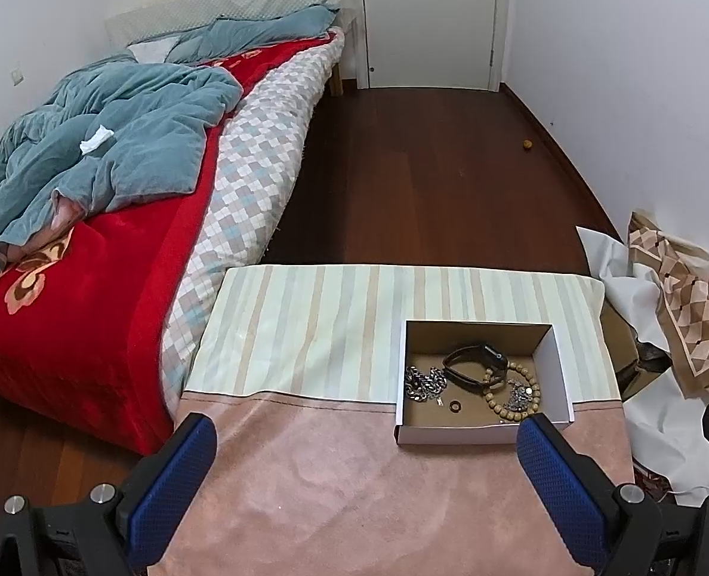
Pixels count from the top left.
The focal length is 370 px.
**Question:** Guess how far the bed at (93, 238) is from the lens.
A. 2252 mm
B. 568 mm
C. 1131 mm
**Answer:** B.

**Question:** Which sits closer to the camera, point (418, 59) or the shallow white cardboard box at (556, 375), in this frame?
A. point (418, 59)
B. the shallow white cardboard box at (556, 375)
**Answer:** B.

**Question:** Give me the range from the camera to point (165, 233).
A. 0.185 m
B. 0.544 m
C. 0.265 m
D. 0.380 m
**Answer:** B.

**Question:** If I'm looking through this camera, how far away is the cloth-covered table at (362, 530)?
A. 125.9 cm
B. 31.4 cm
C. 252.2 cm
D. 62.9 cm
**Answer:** B.

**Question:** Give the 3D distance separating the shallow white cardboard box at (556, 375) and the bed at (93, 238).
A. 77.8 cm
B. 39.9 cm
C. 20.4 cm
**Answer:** A.

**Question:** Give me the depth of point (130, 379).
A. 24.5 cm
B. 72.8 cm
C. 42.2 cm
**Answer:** C.

